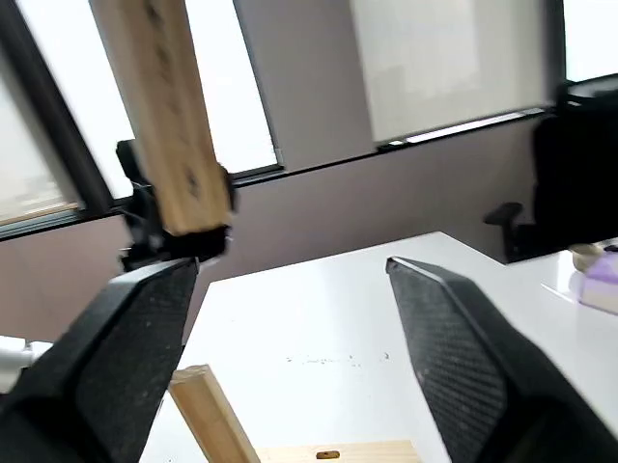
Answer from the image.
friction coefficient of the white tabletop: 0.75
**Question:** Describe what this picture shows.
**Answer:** A gripper's two dark, textured fingers reach over a white table with pieces of light wood, while another piece of wood hangs in front of the windows behind.

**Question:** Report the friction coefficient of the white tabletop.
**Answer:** The friction coefficient of the white tabletop is 0.75.

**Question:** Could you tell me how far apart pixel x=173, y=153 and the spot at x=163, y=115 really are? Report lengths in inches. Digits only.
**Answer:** 0.7

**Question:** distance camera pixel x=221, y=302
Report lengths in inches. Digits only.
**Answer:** 33.1

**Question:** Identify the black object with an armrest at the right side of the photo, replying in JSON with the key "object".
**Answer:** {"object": "office chair"}

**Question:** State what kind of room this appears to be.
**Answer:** It appears to be an office-like room with large windows along the wall.

